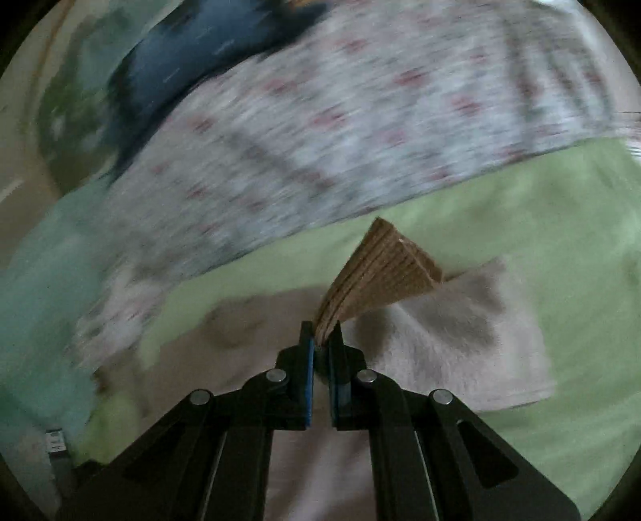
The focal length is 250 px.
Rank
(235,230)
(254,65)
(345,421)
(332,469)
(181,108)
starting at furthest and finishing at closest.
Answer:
(235,230) > (181,108) > (254,65) > (332,469) > (345,421)

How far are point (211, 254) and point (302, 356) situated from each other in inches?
20.58

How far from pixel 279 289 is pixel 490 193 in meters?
0.34

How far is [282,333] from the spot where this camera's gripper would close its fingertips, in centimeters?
18.5

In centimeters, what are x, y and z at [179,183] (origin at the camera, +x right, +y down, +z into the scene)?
(-28.1, -16.9, 42.9)

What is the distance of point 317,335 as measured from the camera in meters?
0.11

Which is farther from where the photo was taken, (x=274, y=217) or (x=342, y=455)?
(x=274, y=217)

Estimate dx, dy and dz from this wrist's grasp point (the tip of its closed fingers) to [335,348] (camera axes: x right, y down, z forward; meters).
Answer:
(0.007, -0.003, -0.032)

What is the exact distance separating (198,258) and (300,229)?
0.29m

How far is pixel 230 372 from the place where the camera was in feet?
0.94

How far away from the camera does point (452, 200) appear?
0.31 meters

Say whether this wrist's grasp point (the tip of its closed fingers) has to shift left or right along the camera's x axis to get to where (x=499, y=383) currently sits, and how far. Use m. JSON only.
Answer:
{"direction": "right", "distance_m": 0.145}

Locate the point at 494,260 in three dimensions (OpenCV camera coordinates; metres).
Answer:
(0.189, -0.007, 0.215)

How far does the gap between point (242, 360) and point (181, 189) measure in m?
0.36

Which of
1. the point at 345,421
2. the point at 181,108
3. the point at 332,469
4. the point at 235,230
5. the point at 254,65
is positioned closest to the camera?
the point at 345,421

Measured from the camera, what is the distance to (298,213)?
460 mm

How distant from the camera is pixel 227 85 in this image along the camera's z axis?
1.057ft

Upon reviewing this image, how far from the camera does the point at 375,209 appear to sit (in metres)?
0.39

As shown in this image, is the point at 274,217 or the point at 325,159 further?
the point at 274,217

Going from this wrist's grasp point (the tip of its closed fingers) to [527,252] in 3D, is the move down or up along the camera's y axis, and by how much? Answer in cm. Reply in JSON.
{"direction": "up", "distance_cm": 5.1}

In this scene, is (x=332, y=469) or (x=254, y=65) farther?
(x=254, y=65)

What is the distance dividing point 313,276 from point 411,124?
0.29 meters

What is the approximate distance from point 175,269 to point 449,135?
2.299ft

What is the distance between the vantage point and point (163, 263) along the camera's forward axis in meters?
0.59

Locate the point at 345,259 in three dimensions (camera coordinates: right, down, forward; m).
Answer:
(0.040, -0.009, 0.347)

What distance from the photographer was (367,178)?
1.289 feet

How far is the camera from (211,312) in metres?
0.41
